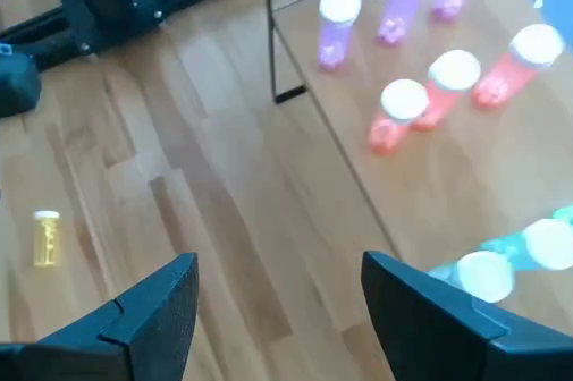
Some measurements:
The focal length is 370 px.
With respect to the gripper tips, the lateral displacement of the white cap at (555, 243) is 0.151 m to the right.
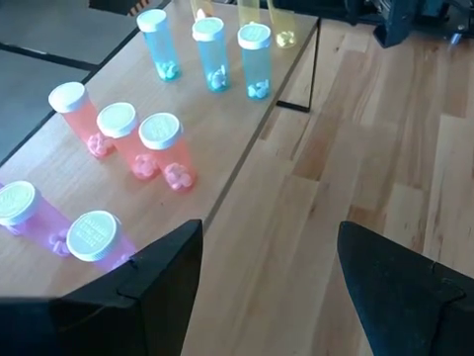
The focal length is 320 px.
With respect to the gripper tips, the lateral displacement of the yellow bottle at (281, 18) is 0.026 m to the right.
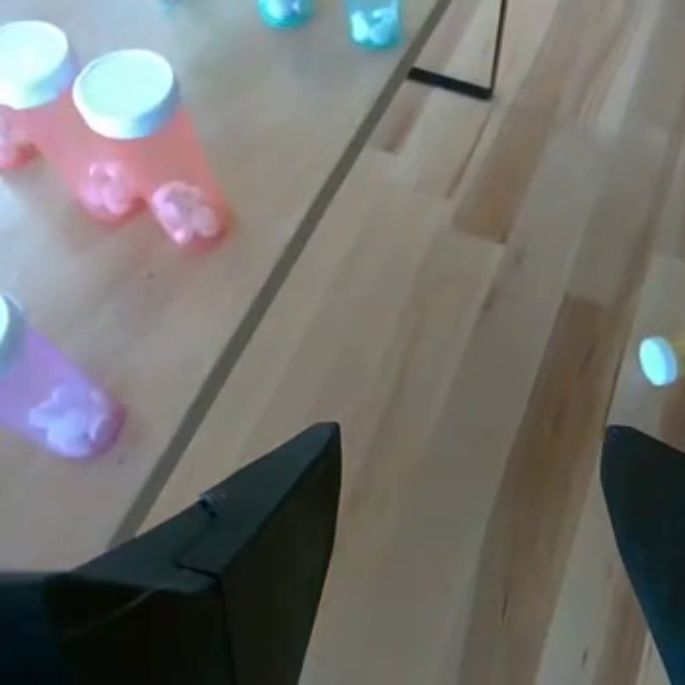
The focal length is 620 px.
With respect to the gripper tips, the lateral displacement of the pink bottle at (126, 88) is 0.090 m to the left.
